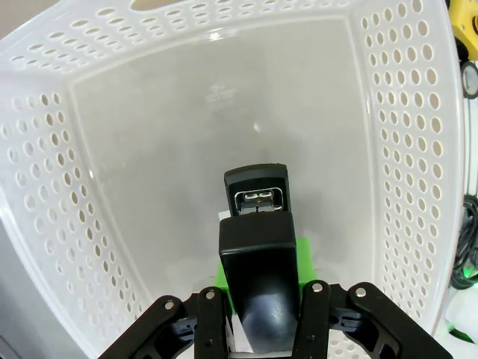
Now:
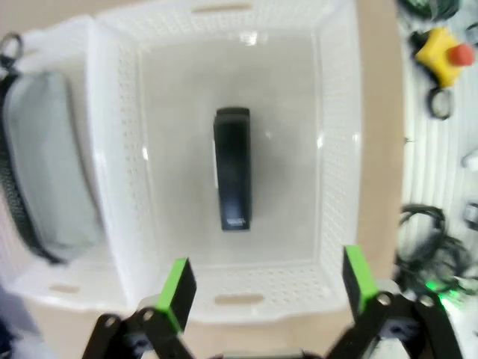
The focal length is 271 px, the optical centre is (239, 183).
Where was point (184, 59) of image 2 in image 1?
[144, 89]
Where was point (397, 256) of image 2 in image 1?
hidden
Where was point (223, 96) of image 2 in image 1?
[221, 139]
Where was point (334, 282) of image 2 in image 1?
hidden
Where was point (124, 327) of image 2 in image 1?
on the gripper
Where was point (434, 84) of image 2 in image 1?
[460, 58]
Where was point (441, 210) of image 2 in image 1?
[474, 196]
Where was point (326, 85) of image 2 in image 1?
[381, 99]
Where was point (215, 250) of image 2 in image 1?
hidden
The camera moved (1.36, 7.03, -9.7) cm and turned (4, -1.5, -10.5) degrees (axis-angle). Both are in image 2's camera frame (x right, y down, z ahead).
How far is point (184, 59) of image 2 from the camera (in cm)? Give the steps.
Match in image 1: (144, 89)
Lens distortion: too large to triangulate
Estimated depth ≈ 24.9 cm
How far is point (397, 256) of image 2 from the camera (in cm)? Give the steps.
Match in image 1: hidden, so can't triangulate
Estimated depth ≈ 45.5 cm
